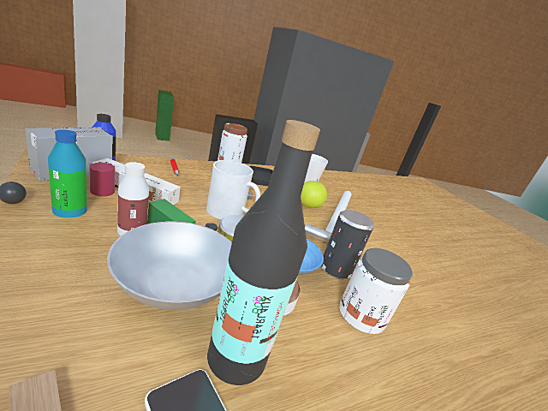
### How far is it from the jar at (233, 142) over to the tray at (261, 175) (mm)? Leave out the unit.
178

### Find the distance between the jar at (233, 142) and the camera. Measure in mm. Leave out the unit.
816

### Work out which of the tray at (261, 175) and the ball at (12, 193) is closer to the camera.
ball

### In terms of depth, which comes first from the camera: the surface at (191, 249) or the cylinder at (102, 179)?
surface at (191, 249)

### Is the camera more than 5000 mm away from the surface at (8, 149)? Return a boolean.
False

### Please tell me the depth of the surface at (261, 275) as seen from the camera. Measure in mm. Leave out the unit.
289

